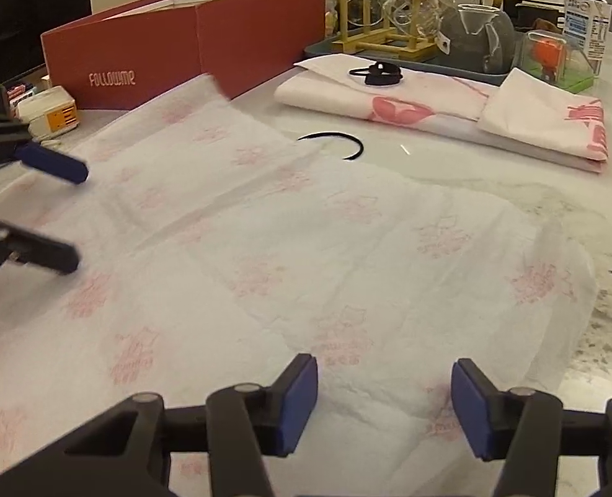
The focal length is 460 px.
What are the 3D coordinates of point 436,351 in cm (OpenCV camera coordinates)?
(4.6, 3.7, 15.8)

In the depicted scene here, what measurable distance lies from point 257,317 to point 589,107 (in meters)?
0.346

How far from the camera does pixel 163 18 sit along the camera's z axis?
38.0 centimetres

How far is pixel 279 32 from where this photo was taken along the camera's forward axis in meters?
0.486

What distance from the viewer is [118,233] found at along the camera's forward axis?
262 millimetres

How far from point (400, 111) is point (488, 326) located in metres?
0.240

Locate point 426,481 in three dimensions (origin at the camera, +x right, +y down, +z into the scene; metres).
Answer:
(0.034, 0.069, 0.120)

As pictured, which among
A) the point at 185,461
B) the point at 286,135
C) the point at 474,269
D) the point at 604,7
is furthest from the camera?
the point at 604,7

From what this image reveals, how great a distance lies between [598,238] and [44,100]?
53.9 cm

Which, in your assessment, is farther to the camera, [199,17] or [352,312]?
[199,17]

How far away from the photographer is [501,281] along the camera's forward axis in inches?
6.83

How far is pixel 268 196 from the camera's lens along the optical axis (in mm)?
273

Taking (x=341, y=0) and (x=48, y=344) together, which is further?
(x=341, y=0)

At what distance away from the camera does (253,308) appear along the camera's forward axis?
7.94 inches

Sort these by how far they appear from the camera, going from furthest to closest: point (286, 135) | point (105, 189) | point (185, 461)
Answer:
point (286, 135)
point (105, 189)
point (185, 461)

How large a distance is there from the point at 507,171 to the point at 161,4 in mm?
597

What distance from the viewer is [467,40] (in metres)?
0.463

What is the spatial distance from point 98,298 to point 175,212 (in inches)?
2.94

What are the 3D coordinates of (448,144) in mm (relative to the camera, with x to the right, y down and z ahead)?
(105, -80, 331)

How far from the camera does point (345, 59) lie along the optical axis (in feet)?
1.511

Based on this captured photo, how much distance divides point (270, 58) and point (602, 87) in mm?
412

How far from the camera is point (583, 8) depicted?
1.516ft
